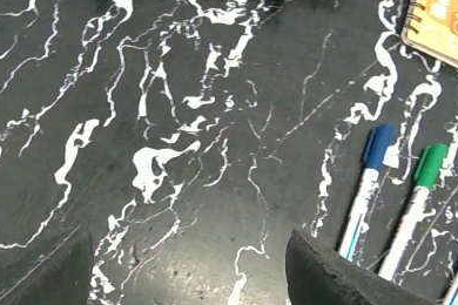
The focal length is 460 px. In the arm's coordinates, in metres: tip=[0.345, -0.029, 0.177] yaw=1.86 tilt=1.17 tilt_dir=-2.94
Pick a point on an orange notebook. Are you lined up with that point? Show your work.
Orange notebook: pixel (456, 9)
Going straight down, the gripper lands at: (146, 277)
Gap right in the picture ≈ 0.257 m
Gap up in the picture ≈ 0.226 m
Picture right, in the arm's axes = (cos(yaw), sin(yaw)) = (cos(1.86), sin(1.86)) = (-0.285, 0.958)
Picture up, in the arm's axes = (-sin(yaw), cos(yaw)) = (-0.958, -0.285)
Move = gap right × picture right + gap up × picture up = 0.257 × (-0.285, 0.958) + 0.226 × (-0.958, -0.285) = (-0.290, 0.182) m
Goal = tip + move = (0.345, -0.029) + (-0.290, 0.182) = (0.055, 0.153) m
Distance to move = √((-0.290)² + 0.182²) = 0.342 m
Lined up (within 0.02 m)? 0.342 ≥ 0.02, so no
